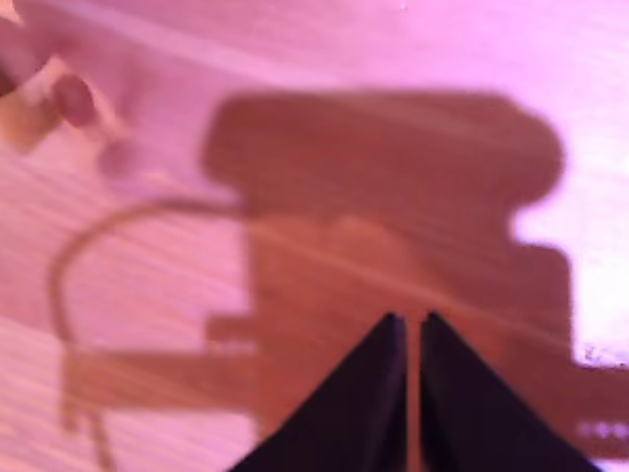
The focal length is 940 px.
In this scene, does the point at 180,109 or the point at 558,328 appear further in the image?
the point at 180,109

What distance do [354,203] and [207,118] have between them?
49 mm

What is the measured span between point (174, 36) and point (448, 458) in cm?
19.5

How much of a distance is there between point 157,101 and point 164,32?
2.0 cm

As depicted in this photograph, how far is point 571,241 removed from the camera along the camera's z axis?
0.244 metres

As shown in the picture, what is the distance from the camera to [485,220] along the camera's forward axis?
0.250m

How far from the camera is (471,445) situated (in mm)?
95

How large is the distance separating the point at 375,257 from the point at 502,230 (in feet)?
0.115

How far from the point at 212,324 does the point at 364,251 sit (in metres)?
0.047

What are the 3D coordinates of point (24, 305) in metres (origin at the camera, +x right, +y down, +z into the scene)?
(-0.082, 0.019, 0.280)

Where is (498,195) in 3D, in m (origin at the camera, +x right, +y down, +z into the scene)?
(0.049, -0.011, 0.249)

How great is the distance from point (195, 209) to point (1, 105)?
0.219 ft

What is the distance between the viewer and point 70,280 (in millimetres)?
276

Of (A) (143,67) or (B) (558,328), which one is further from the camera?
(A) (143,67)

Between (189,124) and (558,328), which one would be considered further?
(189,124)

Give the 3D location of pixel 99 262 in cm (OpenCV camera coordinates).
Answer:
(-6.0, 0.7, 27.4)

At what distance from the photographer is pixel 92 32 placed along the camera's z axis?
0.276m

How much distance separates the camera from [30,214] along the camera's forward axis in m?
0.279

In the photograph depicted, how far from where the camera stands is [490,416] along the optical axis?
0.100 m

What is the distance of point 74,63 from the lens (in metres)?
0.277

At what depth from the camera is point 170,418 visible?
0.269m
